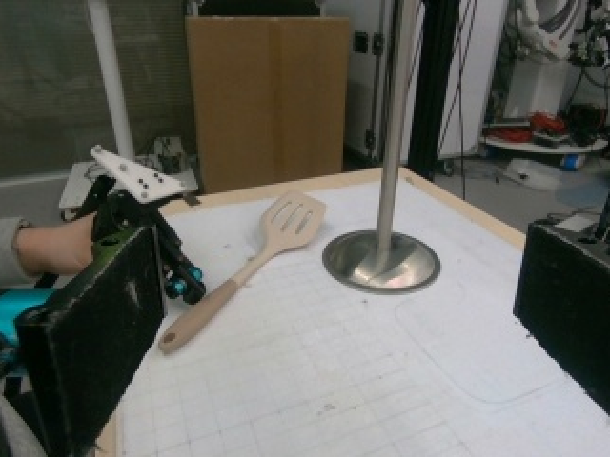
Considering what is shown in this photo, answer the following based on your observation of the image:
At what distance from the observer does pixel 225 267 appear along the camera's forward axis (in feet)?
1.71

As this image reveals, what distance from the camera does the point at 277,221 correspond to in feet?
1.98

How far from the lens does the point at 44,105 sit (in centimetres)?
247.2

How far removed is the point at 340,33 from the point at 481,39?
101.6cm

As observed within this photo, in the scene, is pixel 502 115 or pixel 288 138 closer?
pixel 288 138

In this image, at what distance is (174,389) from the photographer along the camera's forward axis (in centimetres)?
35.1

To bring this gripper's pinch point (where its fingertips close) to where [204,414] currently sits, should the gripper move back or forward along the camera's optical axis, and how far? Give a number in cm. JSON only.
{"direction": "forward", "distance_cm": 21.6}

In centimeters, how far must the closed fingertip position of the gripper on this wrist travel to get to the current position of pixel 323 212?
50.6

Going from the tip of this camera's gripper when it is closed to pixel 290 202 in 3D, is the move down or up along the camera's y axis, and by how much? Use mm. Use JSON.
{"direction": "up", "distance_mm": 46}

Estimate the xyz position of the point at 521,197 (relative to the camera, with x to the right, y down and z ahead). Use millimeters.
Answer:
(1283, -187, 2484)

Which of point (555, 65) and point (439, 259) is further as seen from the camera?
point (555, 65)

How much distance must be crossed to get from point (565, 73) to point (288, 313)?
359.9cm

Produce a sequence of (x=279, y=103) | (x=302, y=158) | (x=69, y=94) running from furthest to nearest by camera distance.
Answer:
(x=69, y=94), (x=302, y=158), (x=279, y=103)

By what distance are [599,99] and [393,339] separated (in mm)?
3966

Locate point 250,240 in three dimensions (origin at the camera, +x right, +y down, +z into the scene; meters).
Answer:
(-0.077, 0.018, 0.586)

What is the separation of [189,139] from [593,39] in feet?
9.60

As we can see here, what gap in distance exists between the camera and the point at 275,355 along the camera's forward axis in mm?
388

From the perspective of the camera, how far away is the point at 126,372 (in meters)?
0.08

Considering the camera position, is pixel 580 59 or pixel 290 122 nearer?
pixel 290 122

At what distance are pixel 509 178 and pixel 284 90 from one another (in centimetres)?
165.2

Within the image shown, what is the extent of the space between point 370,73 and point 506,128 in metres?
1.25

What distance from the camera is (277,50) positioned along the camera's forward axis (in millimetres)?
1963

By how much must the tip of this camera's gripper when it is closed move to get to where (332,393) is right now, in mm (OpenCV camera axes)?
(17, 132, 235)

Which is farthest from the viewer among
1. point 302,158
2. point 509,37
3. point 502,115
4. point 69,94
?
point 502,115

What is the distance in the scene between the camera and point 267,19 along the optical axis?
1899 millimetres

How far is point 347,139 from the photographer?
287.5 centimetres

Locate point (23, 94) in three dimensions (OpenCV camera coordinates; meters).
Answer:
(-1.671, -0.799, 2.402)
